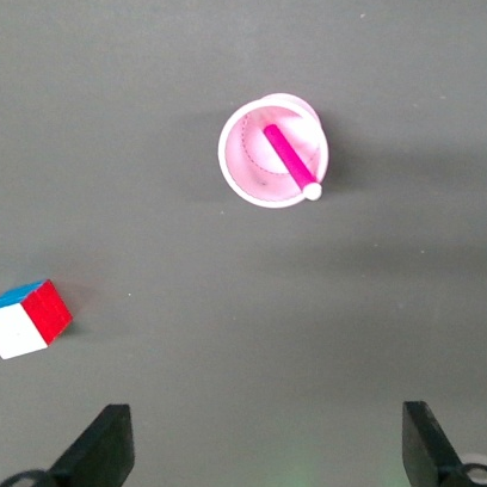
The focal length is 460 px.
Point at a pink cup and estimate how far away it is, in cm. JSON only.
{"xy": [247, 164], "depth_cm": 45.9}
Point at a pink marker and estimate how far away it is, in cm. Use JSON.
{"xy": [291, 162], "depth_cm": 39.3}
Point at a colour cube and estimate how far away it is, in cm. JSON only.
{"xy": [23, 320], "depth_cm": 50.5}
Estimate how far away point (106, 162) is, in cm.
49.0
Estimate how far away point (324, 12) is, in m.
0.424
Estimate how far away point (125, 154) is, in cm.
48.5
